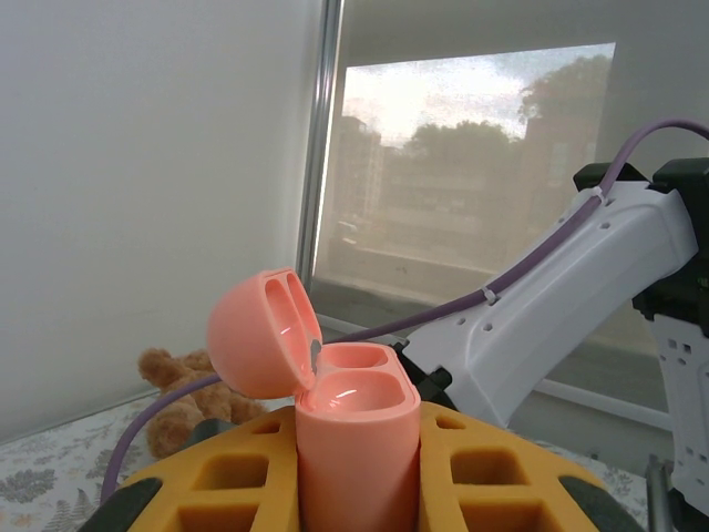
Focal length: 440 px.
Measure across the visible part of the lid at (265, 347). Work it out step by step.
Real span: about 2.0 cm
Opposite edges: (244, 281), (282, 396)
Span in the image = sqrt((282 - 244)^2 + (396 - 281)^2) = 121 px
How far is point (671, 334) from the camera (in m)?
0.312
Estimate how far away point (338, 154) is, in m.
1.016
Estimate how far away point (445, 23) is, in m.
0.870
